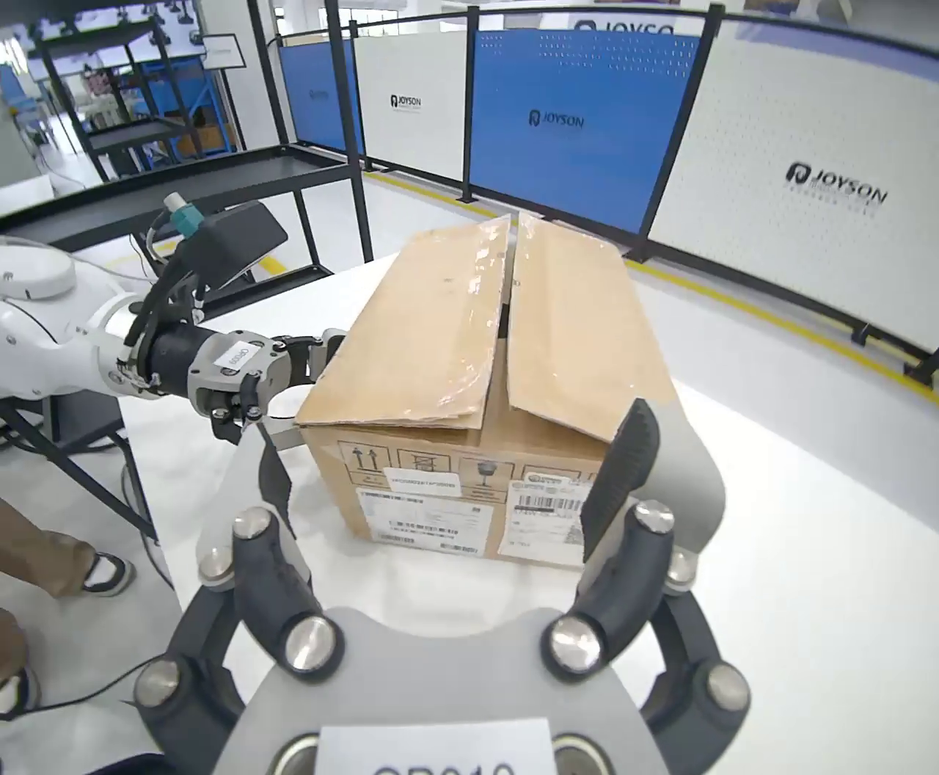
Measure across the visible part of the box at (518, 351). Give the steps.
True span ≈ 35.3 cm
Edge pixels: (405, 545), (587, 235)
Span in pixels = sqrt((587 - 405)^2 + (545 - 235)^2) = 359 px
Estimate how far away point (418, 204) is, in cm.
260.2
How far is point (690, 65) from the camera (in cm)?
146.9
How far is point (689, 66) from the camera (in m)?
1.474
